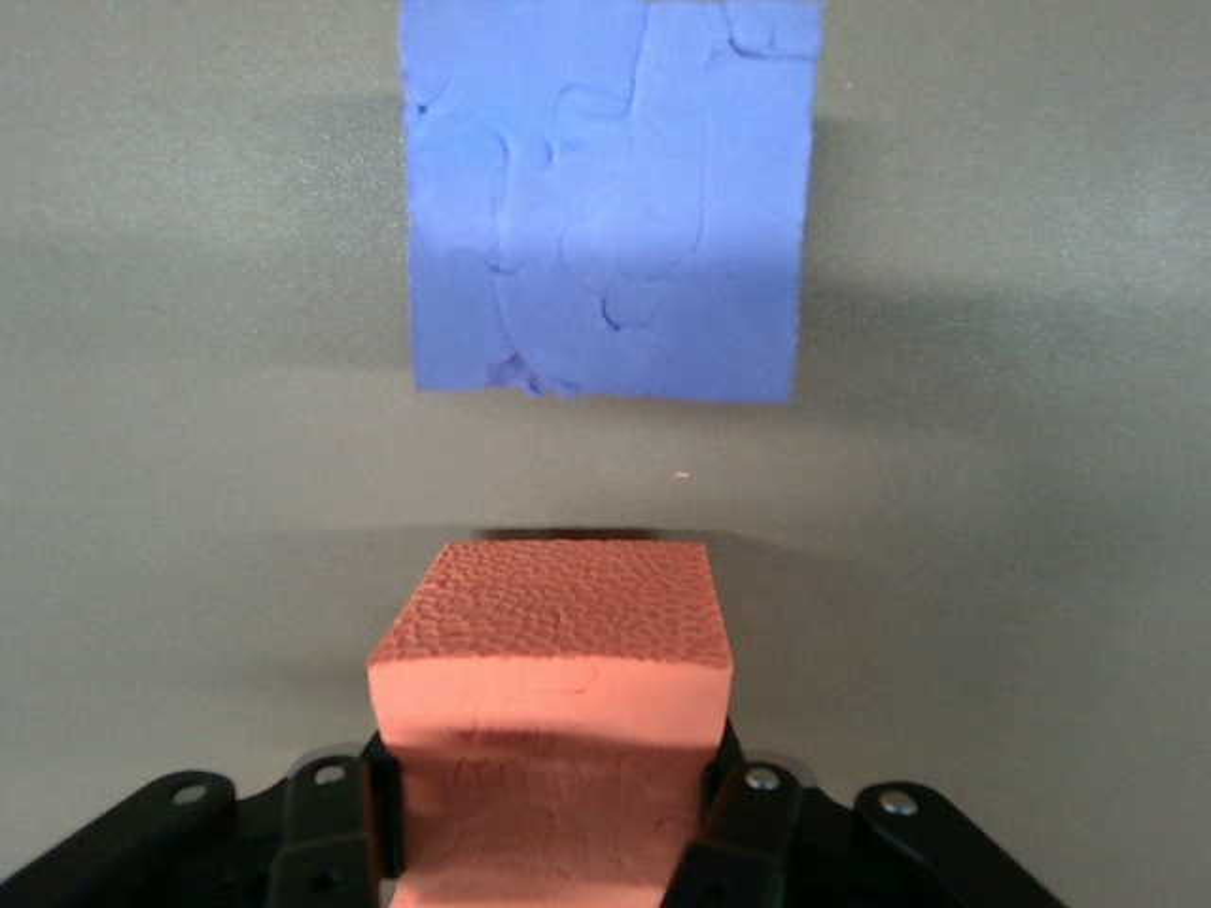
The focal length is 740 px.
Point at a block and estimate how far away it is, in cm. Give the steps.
Pixel: (612, 150)
Edge pixels: (407, 201), (805, 201)
Apparent size = 805 - 407 = 398 px
Real size ~ 6.0 cm
Distance from the camera = focal length * real size / apparent size = 740 * 6.0 / 398 = 11.2 cm
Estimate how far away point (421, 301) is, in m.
0.114
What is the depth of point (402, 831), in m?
0.123
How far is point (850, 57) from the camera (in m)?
0.157
